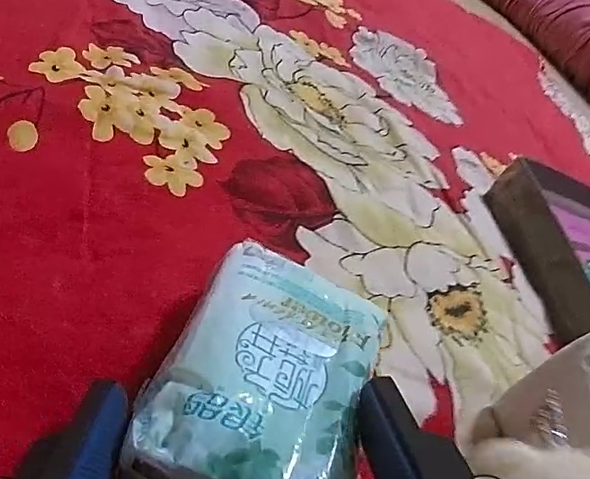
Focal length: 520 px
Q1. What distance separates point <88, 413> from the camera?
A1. 9.6 cm.

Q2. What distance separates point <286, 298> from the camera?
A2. 14.1 cm.

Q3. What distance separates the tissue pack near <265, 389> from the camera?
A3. 11.7 cm.

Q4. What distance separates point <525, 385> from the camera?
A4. 19.4 cm.

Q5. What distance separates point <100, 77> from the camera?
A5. 21.3 cm.

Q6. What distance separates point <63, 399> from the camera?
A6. 12.4 cm.

